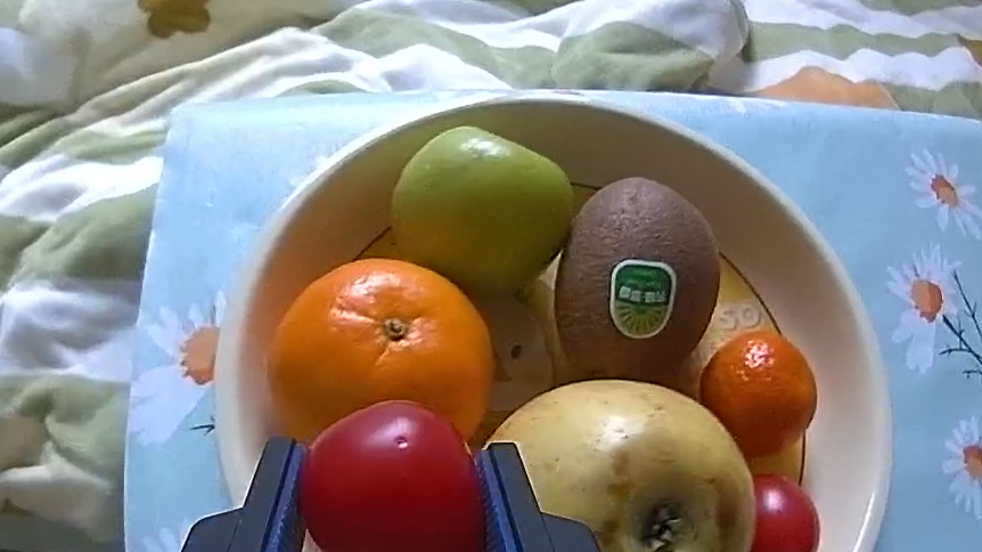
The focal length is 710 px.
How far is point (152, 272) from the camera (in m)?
0.235
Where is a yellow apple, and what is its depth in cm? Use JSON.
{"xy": [632, 492], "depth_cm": 13.1}
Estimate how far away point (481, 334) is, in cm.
17.8
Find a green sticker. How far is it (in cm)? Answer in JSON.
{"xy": [638, 281], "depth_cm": 17.8}
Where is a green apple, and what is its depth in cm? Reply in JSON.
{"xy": [481, 207], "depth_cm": 19.0}
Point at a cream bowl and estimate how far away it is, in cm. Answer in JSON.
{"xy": [839, 421], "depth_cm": 18.6}
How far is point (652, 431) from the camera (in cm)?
13.8
